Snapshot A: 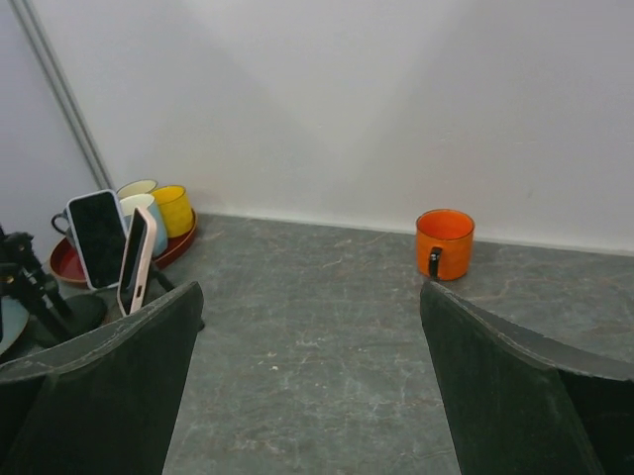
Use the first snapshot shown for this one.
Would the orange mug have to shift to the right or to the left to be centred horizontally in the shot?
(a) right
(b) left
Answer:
(b)
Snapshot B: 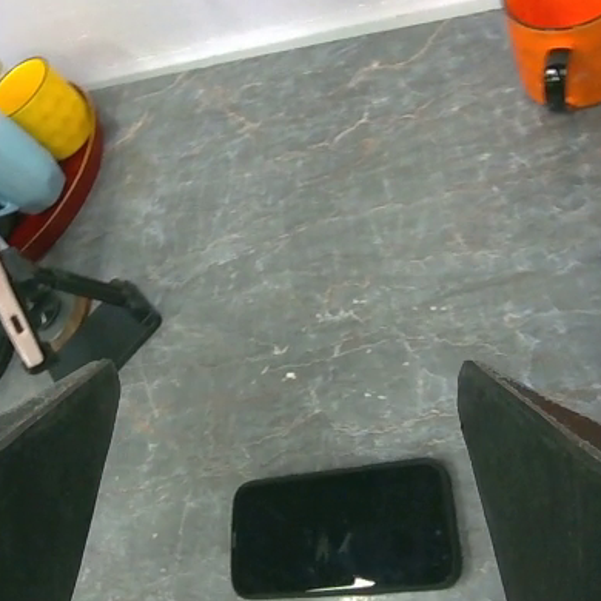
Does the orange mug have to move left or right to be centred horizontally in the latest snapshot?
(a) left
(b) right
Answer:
(a)
